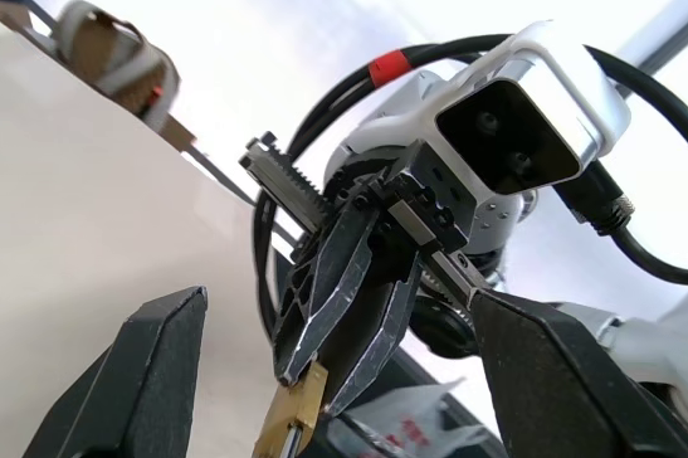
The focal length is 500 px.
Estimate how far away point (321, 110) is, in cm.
19.7
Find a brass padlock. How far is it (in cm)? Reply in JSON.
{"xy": [292, 415], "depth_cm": 11.9}
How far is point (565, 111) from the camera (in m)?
0.142
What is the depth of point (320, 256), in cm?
14.7
